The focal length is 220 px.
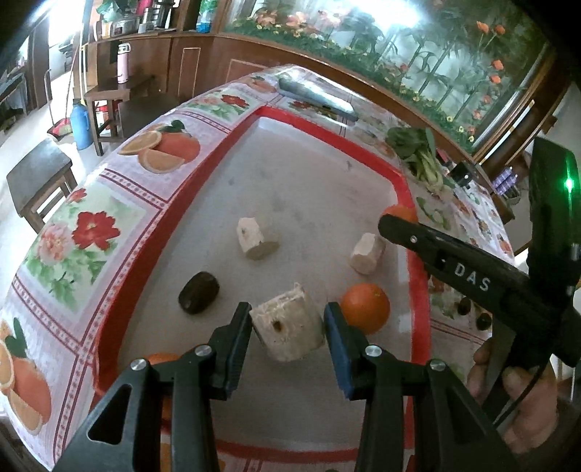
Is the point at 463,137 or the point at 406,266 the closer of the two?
the point at 406,266

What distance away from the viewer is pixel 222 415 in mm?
98

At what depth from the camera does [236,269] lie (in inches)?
5.74

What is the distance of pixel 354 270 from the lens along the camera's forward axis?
18.0 cm

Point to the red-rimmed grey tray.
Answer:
[232,145]

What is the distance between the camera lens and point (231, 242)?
0.15 metres

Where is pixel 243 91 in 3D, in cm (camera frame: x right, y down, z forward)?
(-6.7, -24.5, 27.6)

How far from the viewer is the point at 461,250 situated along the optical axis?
0.267ft

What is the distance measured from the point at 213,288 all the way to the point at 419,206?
30.1 cm

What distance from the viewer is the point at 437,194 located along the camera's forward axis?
0.32 meters

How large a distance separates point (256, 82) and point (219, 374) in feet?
1.36

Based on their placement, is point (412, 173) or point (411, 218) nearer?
point (411, 218)

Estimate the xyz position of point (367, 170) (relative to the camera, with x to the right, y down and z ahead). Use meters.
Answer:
(0.102, -0.101, 0.259)

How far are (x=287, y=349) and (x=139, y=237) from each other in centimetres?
12.2

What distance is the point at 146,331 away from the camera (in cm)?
10.5

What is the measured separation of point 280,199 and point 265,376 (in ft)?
0.46

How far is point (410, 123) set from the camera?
0.98m

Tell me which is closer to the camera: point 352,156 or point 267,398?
point 267,398
